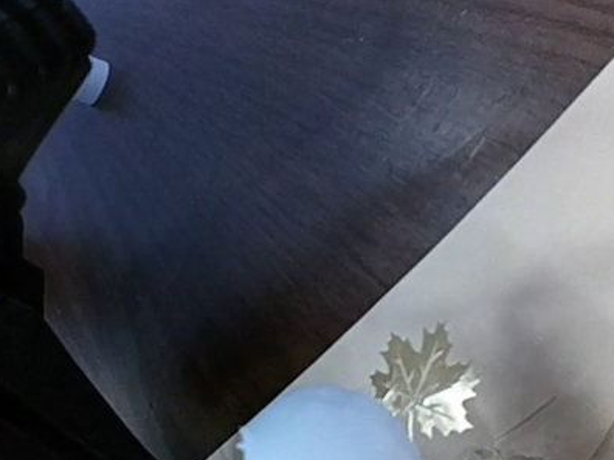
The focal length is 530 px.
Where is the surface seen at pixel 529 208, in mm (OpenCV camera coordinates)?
(41, -4, 90)

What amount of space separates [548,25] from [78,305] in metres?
0.20

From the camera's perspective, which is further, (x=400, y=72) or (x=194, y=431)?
(x=194, y=431)

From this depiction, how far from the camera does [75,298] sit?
21.0 centimetres

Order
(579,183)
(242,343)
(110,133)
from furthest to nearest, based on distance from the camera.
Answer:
(110,133) > (242,343) > (579,183)

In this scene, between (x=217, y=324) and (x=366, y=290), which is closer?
(x=366, y=290)

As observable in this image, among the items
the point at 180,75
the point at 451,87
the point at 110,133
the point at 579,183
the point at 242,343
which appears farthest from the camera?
the point at 110,133

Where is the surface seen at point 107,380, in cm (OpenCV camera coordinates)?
(-7.4, 5.4, 17.8)

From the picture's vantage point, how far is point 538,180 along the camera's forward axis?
0.09 meters

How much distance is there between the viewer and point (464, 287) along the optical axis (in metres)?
0.10

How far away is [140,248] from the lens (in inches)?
7.03

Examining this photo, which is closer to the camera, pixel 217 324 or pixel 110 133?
pixel 217 324

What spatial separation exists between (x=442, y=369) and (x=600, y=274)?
34 millimetres

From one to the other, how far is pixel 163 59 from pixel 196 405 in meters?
0.14

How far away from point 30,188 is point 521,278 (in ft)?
0.95

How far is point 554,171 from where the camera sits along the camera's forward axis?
0.09 meters

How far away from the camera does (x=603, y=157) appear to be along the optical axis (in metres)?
0.08

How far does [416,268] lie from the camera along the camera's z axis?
104 millimetres

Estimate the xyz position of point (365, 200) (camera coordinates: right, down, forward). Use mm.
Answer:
(13, -7, 116)

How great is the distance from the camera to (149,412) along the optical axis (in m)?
0.16

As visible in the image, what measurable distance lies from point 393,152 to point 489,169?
0.02 meters

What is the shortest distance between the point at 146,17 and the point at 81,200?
90 millimetres

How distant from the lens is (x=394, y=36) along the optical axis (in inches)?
4.77
